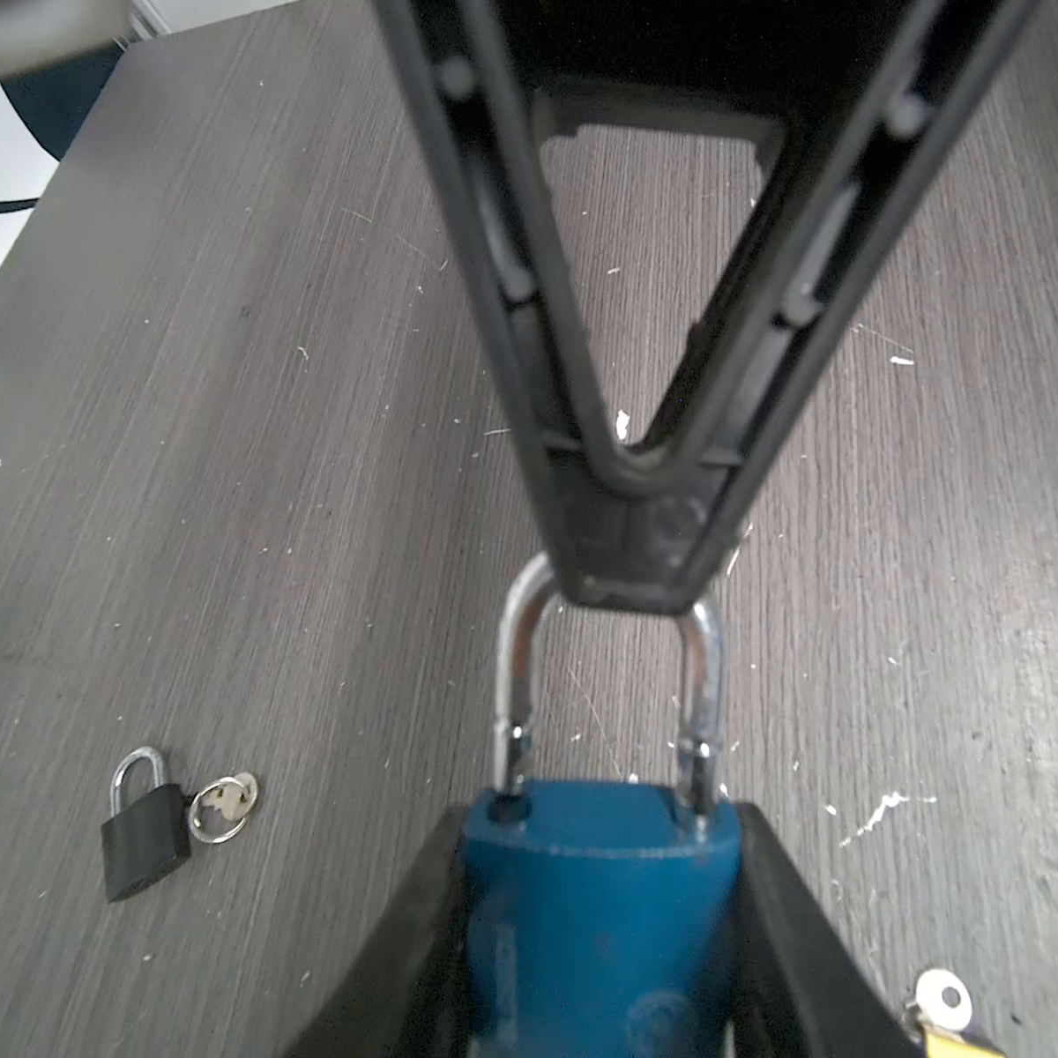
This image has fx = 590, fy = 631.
If the camera fired its flash, would the black padlock at <148, 846> catch less of that light than the blue padlock at <601, 868>?
yes
If pixel size alone were used to judge real size, would that method overestimate or underestimate the black padlock at <148, 846> relative to the blue padlock at <601, 868>?
underestimate
Moving the center of a region of interest from the black padlock at <148, 846> over to the blue padlock at <601, 868>, is the horizontal move to the left or right?
right
If this image were split down the middle into two tiles, which tile would hold the black padlock at <148, 846>, right or left?
left
